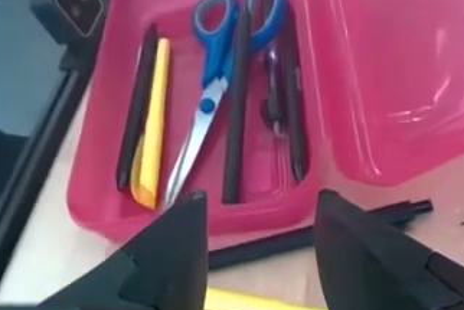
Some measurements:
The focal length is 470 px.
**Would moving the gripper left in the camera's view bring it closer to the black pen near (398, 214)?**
No.

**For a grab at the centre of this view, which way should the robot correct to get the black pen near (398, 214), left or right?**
Right.

